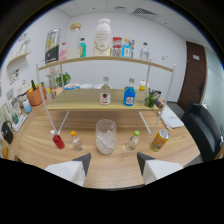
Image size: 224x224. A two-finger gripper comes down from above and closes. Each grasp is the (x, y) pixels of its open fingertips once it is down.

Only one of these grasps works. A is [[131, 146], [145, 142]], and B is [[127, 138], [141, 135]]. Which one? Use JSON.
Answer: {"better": "B", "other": "misses"}

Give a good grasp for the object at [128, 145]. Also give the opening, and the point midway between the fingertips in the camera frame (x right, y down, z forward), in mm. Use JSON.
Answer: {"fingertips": [[129, 137], [140, 139]], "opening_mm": 44, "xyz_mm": [84, 97, 306]}

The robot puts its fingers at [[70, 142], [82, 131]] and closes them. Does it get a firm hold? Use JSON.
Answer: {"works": false, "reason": "blocked"}

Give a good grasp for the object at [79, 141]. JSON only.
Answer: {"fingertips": [[66, 138], [83, 139]]}

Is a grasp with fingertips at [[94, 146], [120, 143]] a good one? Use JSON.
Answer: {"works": false, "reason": "misses"}

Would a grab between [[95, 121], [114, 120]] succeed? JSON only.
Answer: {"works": false, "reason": "misses"}

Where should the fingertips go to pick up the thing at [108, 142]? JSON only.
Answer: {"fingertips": [[93, 132], [118, 132]]}

